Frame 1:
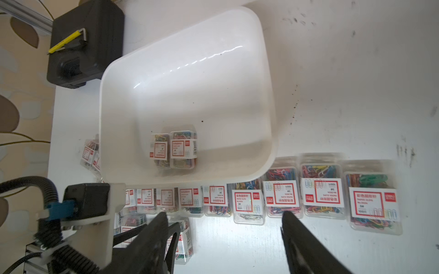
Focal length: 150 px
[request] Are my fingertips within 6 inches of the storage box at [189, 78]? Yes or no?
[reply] No
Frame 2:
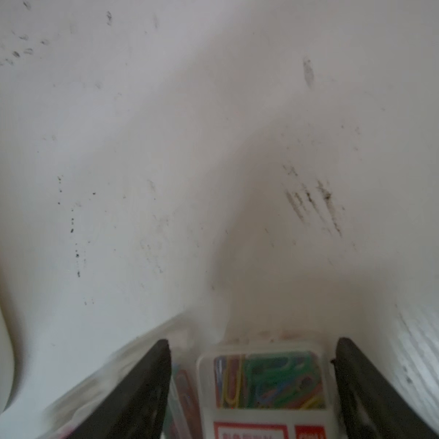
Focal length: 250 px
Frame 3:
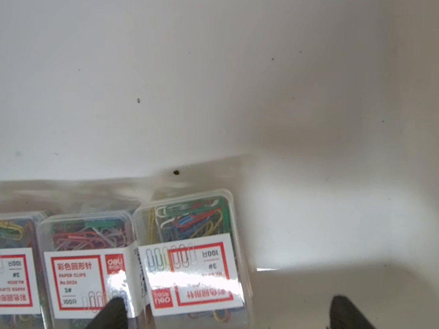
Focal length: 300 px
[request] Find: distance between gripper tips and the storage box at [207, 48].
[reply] Approximately 4.9 inches
